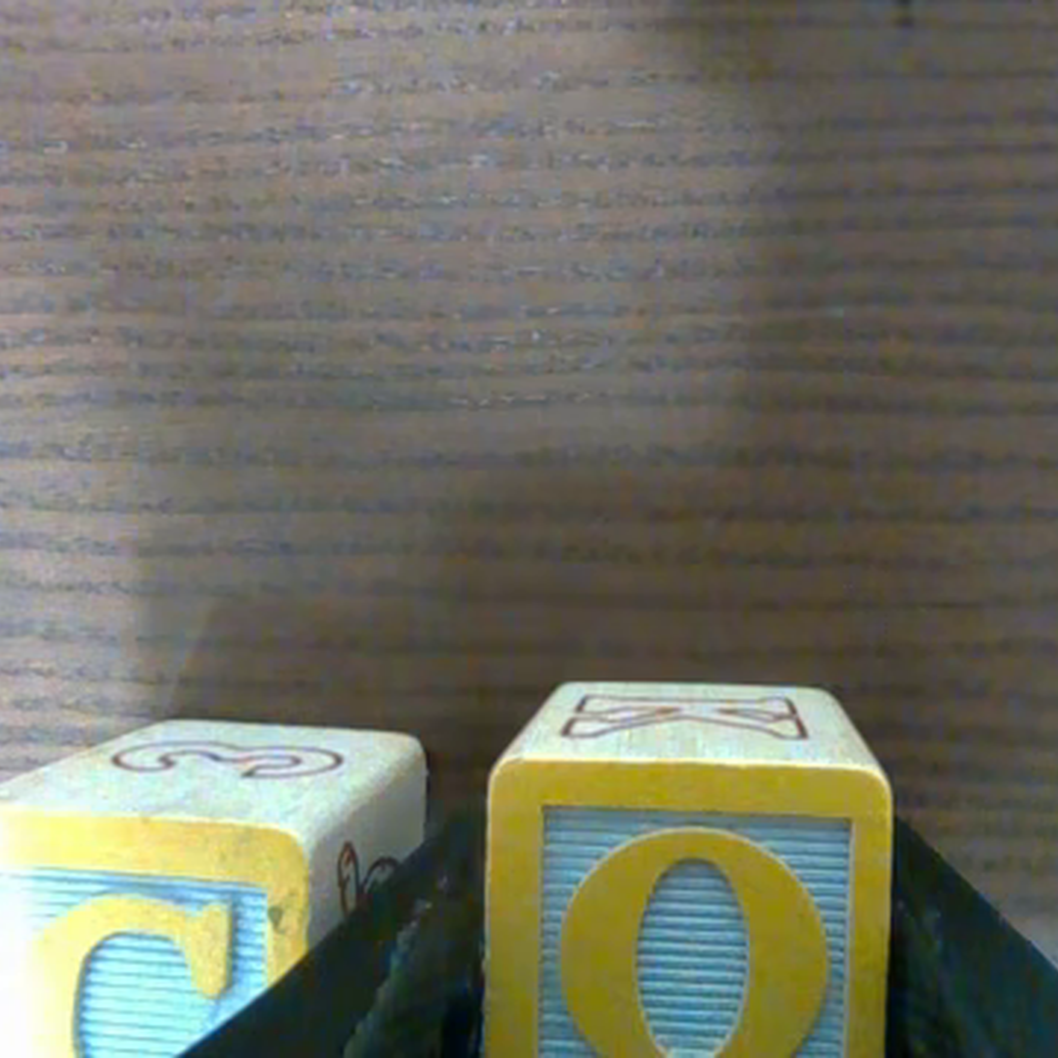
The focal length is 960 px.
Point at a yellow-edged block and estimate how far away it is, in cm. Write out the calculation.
Position in the image: (692, 797)
Opposite edges: (489, 871), (889, 871)
Span in the image = 889 - 489 = 400 px
Physical span ≈ 3.0 cm
Distance from the camera = focal length · physical span / span in the image = 960 · 3.0 / 400 = 7.2 cm
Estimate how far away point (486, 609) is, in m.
0.10
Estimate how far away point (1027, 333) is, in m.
0.10
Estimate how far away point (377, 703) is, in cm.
10.0
